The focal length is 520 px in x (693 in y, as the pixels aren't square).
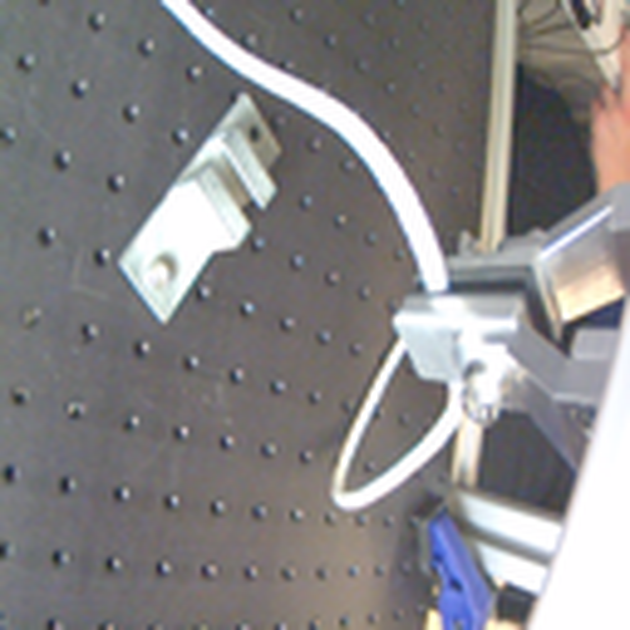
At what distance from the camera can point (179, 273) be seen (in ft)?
0.74

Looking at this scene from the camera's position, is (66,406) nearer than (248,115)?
Yes

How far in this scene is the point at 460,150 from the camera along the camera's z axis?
35.5 cm

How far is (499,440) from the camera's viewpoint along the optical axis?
1.292 ft

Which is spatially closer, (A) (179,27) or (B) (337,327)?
(A) (179,27)

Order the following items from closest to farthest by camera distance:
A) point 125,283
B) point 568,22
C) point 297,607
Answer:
point 125,283
point 297,607
point 568,22

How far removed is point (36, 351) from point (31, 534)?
0.06 metres

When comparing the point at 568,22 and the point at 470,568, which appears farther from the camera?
the point at 568,22

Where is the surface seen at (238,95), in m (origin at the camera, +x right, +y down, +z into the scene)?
(-0.036, -0.082, 0.245)

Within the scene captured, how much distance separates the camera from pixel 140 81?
8.44 inches

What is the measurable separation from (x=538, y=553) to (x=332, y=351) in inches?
6.69

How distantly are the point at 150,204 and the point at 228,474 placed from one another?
0.10 meters

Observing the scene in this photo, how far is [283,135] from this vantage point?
26.2 cm

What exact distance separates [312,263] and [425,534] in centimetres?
15.5

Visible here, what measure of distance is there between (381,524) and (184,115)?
0.702 ft

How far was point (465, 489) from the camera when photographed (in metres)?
0.34

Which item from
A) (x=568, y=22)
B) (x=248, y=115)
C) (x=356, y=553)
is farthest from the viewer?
(x=568, y=22)

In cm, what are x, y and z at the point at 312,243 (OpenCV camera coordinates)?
(0.0, -3.0, 27.6)

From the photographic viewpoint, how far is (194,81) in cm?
23.3

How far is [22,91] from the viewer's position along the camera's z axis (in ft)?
0.60

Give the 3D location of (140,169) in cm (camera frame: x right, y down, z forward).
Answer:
(-7.5, -4.9, 21.7)

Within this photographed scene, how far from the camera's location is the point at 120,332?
214 millimetres

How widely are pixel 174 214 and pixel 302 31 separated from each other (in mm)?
108
